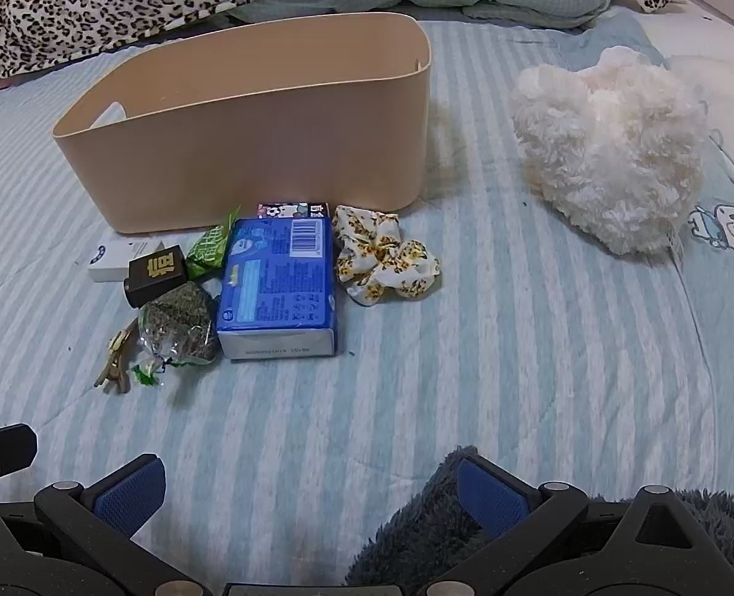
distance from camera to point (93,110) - 34.5 cm
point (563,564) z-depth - 5.9 cm
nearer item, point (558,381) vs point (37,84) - Point (558,381)
